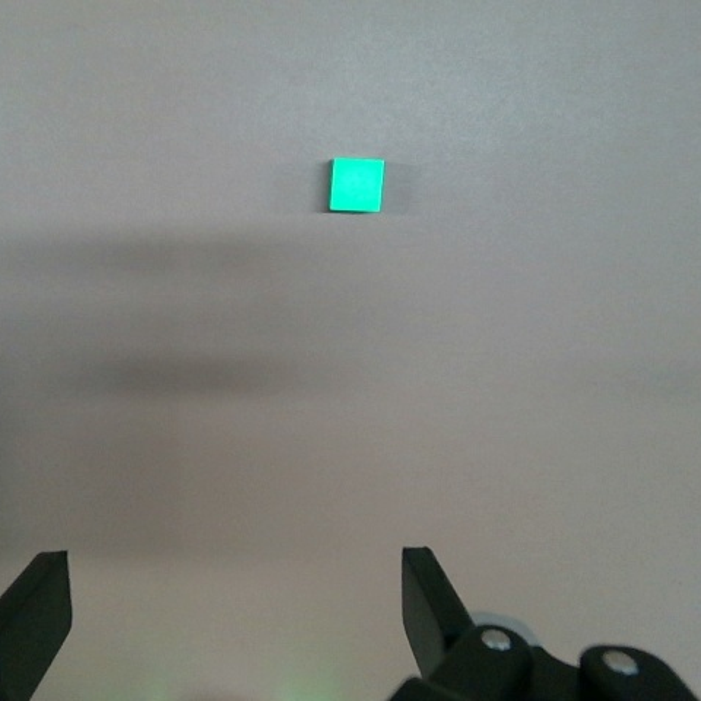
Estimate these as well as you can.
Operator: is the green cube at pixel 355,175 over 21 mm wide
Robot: yes
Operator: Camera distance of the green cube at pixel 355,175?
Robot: around 0.399 m
